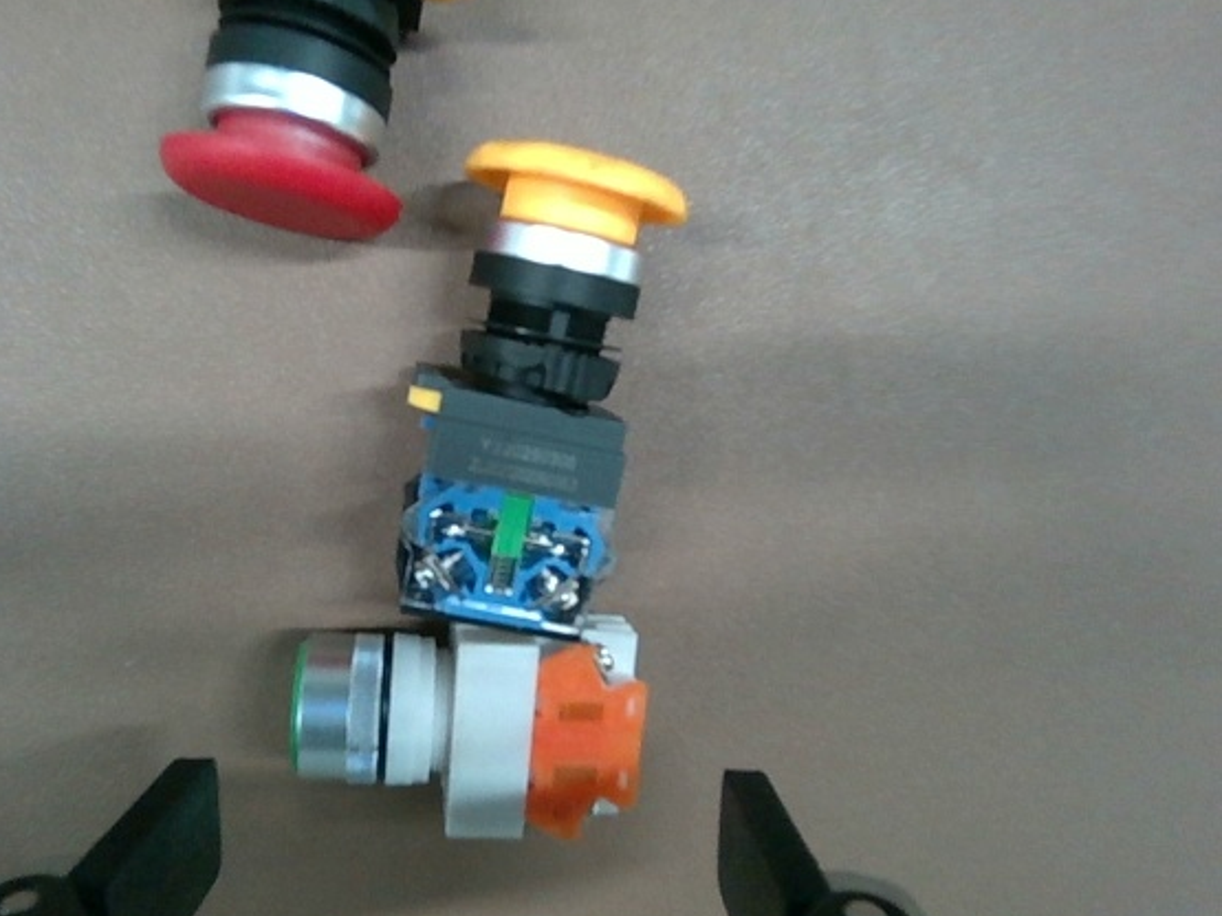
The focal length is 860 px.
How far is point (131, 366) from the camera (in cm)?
15.7
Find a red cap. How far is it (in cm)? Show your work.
Position in the image: (276, 168)
Endpoints: (173, 134), (399, 210)
Apparent size = √((399 - 173)² + (210 - 134)²) = 238 px
True size ≈ 3.5 cm
Distance from the camera = focal length × true size / apparent size = 860 × 3.5 / 238 = 12.6 cm
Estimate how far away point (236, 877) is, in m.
0.176
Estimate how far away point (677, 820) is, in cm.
18.6
